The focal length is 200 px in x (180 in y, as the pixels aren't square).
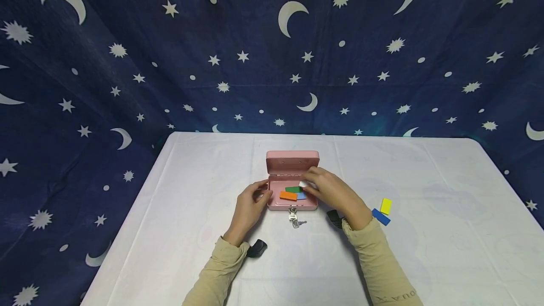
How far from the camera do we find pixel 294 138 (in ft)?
2.20

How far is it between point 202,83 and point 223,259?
0.47 meters

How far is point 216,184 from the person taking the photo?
0.56m

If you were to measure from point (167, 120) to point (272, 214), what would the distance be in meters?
0.50

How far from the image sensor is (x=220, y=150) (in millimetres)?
635

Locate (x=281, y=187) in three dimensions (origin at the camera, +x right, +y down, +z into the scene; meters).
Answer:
(0.031, 0.103, 0.542)

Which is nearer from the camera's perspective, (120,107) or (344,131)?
(120,107)

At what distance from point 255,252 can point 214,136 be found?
425mm

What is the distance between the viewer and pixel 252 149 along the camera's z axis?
632 millimetres

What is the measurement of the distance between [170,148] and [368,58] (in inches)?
24.96

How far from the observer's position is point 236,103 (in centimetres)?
58.4

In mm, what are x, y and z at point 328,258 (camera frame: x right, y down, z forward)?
(129, 256, 437)

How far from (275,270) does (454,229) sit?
428 mm

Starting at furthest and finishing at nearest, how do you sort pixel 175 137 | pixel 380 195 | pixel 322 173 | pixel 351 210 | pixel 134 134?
pixel 175 137, pixel 134 134, pixel 380 195, pixel 322 173, pixel 351 210

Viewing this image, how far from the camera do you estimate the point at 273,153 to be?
47.6 cm

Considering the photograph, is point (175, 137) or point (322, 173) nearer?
point (322, 173)

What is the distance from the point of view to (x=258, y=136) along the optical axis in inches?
26.19

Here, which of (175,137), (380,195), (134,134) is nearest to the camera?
(380,195)

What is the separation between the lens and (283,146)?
640 millimetres

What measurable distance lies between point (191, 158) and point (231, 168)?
0.14m

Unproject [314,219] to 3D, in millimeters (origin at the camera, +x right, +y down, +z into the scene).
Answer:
(111, 184, 494)

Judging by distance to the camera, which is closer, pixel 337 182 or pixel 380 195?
pixel 337 182

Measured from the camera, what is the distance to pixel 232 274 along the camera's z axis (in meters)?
0.40
